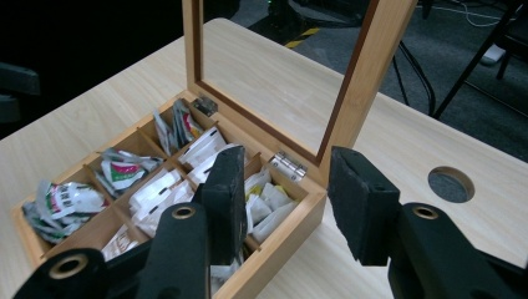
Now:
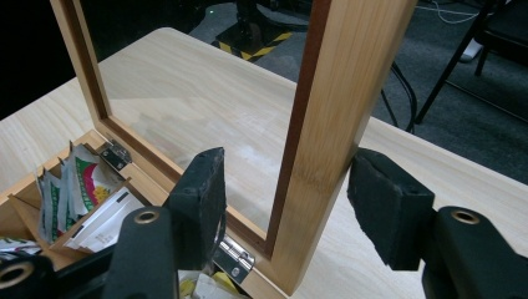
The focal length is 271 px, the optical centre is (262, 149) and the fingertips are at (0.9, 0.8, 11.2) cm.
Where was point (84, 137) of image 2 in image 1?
[182, 93]
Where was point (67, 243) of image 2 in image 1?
[180, 158]
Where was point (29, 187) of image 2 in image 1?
[148, 123]
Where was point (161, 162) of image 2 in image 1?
[243, 110]
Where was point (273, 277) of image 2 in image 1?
[318, 179]
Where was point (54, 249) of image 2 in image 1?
[173, 160]
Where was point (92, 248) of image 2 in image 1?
[193, 164]
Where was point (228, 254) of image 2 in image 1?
[287, 169]
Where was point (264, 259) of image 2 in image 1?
[314, 166]
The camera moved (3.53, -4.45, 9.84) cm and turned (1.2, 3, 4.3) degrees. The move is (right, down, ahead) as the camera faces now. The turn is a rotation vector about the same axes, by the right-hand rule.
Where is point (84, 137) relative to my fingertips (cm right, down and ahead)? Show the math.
Match in image 1: (182, 93)
Lens distortion: small
Corrected for the turn = (182, 93) rotated by (-1.2, -3, -4.3) degrees = (163, 105)
Shift in x = 163 − 84 = 79 px
Pixels from centre = 163 − 262 = -99 px
Depth = (focal length × move right − pixels from centre × move ahead) / shift = (271 × 3.53 − (-99) × 9.84) / 79 = (956.63 − (-974.16)) / 79 = 1930.79 / 79 = 24.4 cm
Right of the camera ≈ -16.3 cm
Down from the camera ≈ -1.1 cm
Offset = (right, down, depth) − fingertips = (-16.3, -1.1, 24.4) − (0.9, 0.8, 11.2) = (-17.2, -1.9, 13.2) cm
Would the fingertips close on that exact spot? no
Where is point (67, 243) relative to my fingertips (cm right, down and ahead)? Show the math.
Match in image 1: (180, 158)
Lens distortion: small
Corrected for the turn = (180, 158) rotated by (-1.2, -3, -4.3) degrees = (165, 171)
Shift in x = 165 − 67 = 98 px
Pixels from centre = 165 − 262 = -97 px
Depth = (focal length × move right − pixels from centre × move ahead) / shift = (271 × 3.53 − (-97) × 9.84) / 98 = (956.63 − (-954.48)) / 98 = 1911.11 / 98 = 19.5 cm
Right of the camera ≈ -14.2 cm
Down from the camera ≈ 6.8 cm
Offset = (right, down, depth) − fingertips = (-14.2, 6.8, 19.5) − (0.9, 0.8, 11.2) = (-15.1, 6.0, 8.3) cm
Would the fingertips close on that exact spot? no
